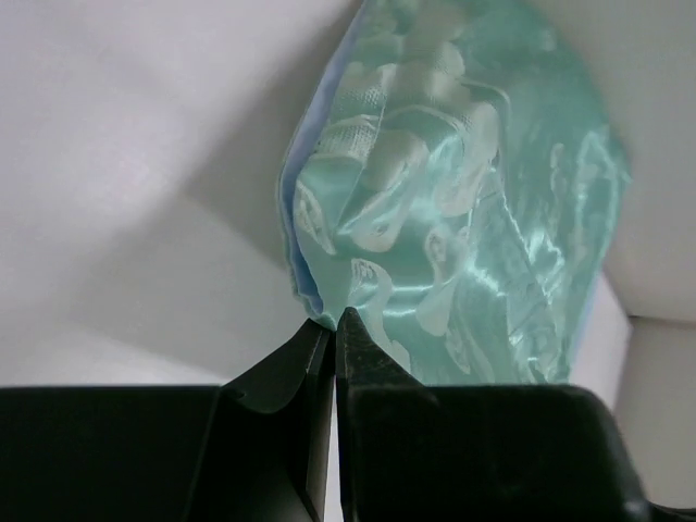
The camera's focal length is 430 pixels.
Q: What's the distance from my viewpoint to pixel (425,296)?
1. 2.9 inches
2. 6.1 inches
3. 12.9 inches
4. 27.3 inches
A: 3
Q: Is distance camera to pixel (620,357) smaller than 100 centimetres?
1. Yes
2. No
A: 1
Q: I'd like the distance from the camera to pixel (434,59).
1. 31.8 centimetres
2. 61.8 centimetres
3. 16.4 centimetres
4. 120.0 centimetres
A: 1
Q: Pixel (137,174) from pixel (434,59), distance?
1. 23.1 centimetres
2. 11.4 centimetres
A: 1
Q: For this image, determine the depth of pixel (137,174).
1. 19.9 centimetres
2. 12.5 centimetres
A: 1
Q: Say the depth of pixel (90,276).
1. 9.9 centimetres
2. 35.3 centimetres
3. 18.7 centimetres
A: 3
